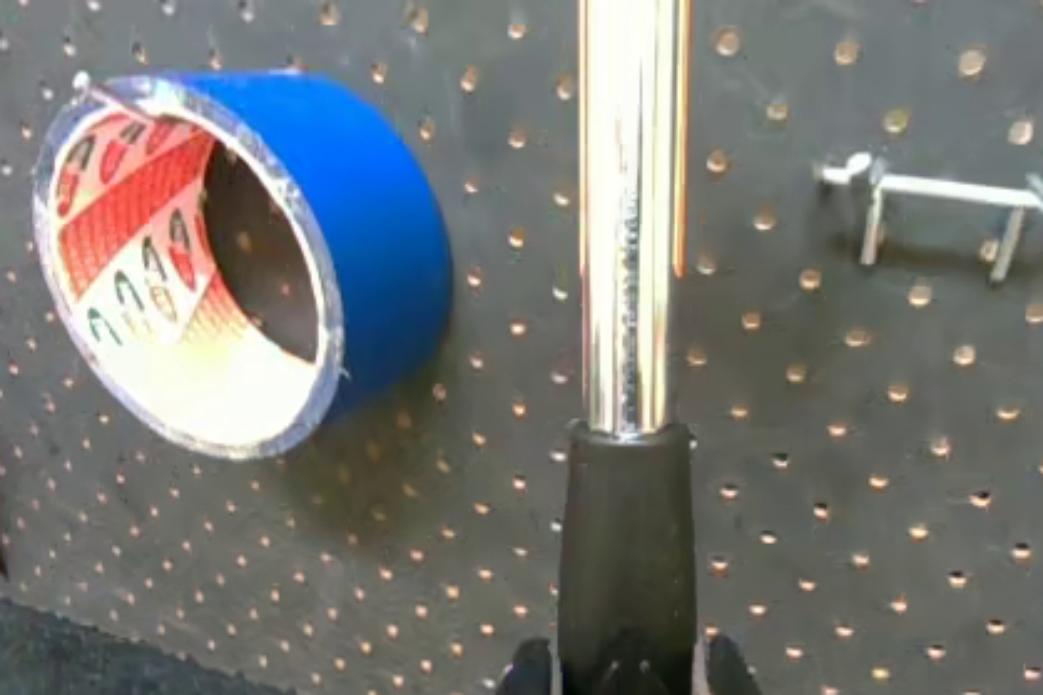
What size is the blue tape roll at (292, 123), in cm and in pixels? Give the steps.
Physical size ≈ 9.0 cm
Opposite edges: (139, 77), (344, 413)
Apparent size = √((344 − 139)² + (413 − 77)²) = 394 px
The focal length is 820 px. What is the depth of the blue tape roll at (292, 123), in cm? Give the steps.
Distance = focal length × physical size ÷ apparent size = 820 × 9.0 ÷ 394 = 18.7 cm
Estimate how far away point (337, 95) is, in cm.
20.9
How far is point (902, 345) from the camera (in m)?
0.197
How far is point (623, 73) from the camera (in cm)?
7.5
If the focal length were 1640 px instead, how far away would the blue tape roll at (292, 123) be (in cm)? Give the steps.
Distance = focal length × physical size ÷ apparent size = 1640 × 9.0 ÷ 394 = 37.5 cm
